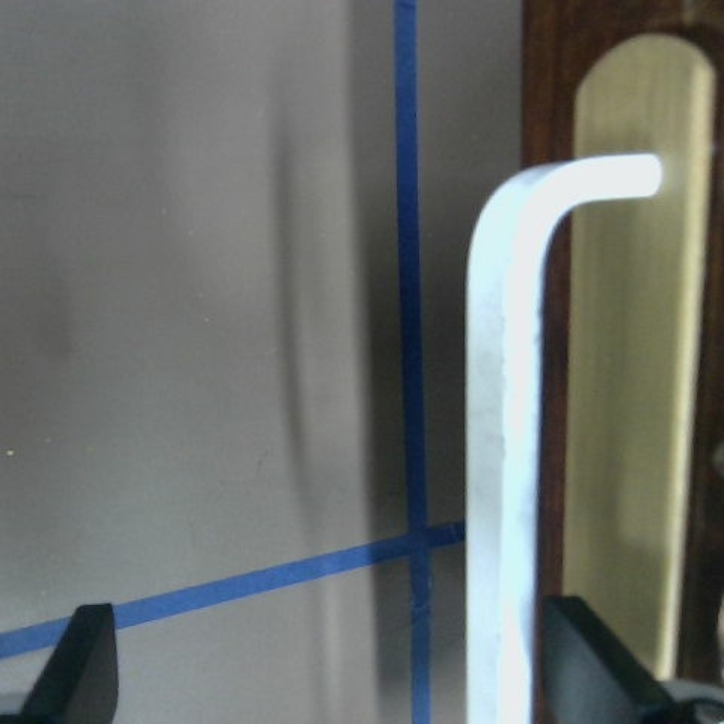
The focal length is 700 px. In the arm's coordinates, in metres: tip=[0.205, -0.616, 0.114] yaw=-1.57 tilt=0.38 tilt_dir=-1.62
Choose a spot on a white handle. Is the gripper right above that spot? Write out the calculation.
White handle: pixel (518, 219)
Where the gripper would land: (192, 481)
Offset right in the image ≈ 0.021 m
Offset up in the image ≈ 0.086 m
Image right, in the arm's axes = (cos(yaw), sin(yaw)) = (cos(-1.57), sin(-1.57)) = (0.001, -1.000)
Image up, in the arm's axes = (-sin(yaw), cos(yaw)) = (1.000, 0.001)
Move = offset right × image right + offset up × image up = 0.021 × (0.001, -1.000) + 0.086 × (1.000, 0.001) = (0.086, -0.021) m
Target = tip + move = (0.205, -0.616) + (0.086, -0.021) = (0.291, -0.637) m
Distance to move = √(0.086² + (-0.021)²) = 0.089 m
Lined up (within 0.02 m)? 0.089 ≥ 0.02, so no
